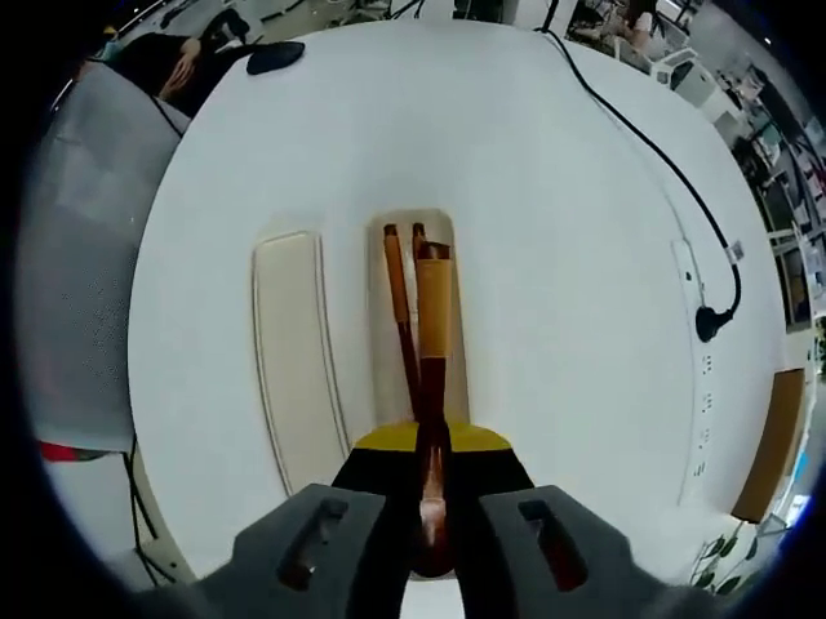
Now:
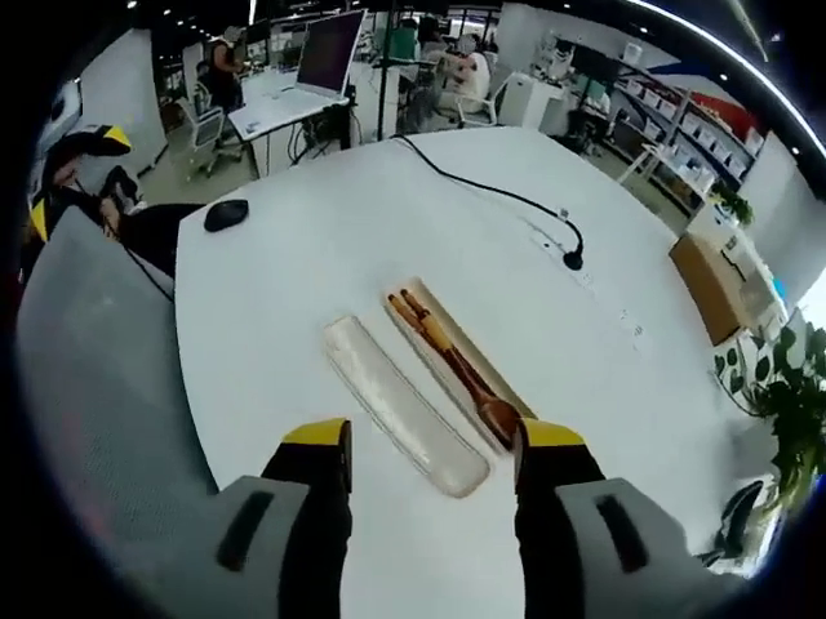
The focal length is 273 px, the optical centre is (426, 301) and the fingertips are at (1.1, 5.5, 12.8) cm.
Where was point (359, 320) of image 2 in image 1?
[322, 242]
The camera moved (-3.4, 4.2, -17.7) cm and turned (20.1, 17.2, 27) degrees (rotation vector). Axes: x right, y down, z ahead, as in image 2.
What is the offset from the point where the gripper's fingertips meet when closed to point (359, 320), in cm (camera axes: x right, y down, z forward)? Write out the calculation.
Same point in image 1: (322, 242)
Lens distortion: small
Corrected for the turn = (322, 242) rotated by (-20.1, -17.2, -27) degrees = (216, 422)
Shift in x = 216 − 359 = -143 px
Pixels from centre = 216 − 426 = -210 px
Depth = (focal length × move right − pixels from centre × move ahead) / shift = (273 × (-3.4) − (-210) × (-17.7)) / (-143) = (-928.2 − 3717) / (-143) = -4645.2 / (-143) = 32.5 cm
Right of the camera ≈ -8.2 cm
Down from the camera ≈ 2.3 cm
From the fingertips = (right, down, depth) − fingertips = (-8.2, 2.3, 32.5) − (1.1, 5.5, 12.8) = (-9.3, -3.2, 19.7) cm
Between the fingers? no
